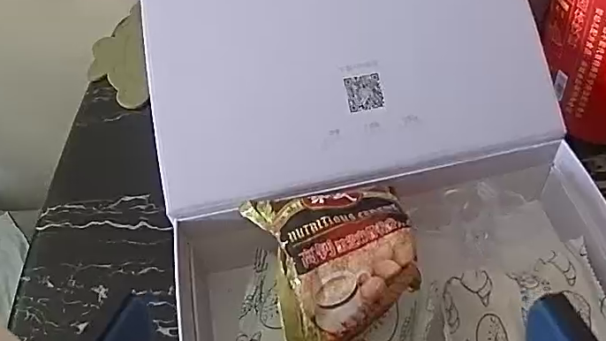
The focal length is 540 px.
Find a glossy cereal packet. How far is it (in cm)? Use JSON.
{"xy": [344, 246], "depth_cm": 22.7}
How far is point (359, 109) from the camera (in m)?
0.287
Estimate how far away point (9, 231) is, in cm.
61.1
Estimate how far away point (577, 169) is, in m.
0.285
